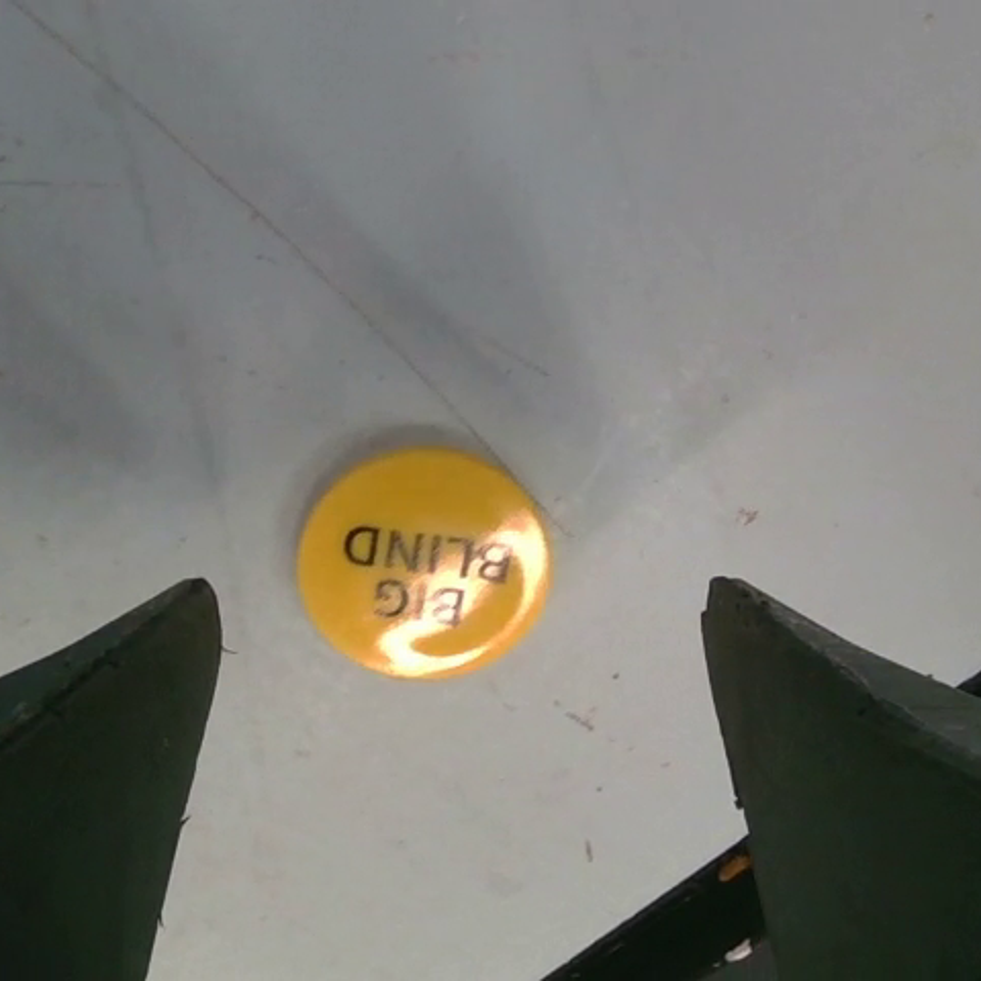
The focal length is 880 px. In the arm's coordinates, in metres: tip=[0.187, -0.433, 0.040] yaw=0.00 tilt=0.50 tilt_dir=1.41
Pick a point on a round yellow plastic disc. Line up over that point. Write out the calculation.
Round yellow plastic disc: at (424, 542)
Spot straight below the gripper: (450, 542)
Error right in the image: about -0.005 m
Error up in the image: about 0.000 m
Image right, in the arm's axes = (cos(yaw), sin(yaw)) = (cos(0.00), sin(0.00)) = (1.000, 0.000)
Image up, in the arm's axes = (-sin(yaw), cos(yaw)) = (0.000, 1.000)
Move = error right * image right + error up * image up = -0.005 * (1.000, 0.000) + 0.000 * (0.000, 1.000) = (-0.005, 0.000) m
Goal = tip + move = (0.187, -0.433) + (-0.005, 0.000) = (0.182, -0.433) m
Distance to move = sqrt((-0.005)^2 + 0.000^2) = 0.005 m
Lined up before the move (within 0.02 m)? 0.005 < 0.02, so yes
